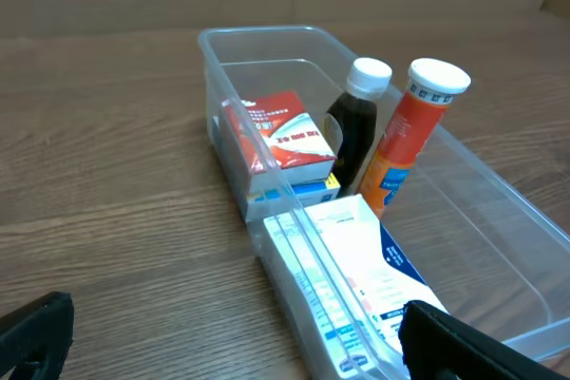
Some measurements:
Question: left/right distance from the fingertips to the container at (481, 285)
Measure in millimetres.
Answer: Right: 192 millimetres.

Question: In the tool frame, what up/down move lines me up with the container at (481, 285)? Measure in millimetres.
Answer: Down: 110 millimetres.

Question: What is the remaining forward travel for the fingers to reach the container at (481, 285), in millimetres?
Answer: 135 millimetres.

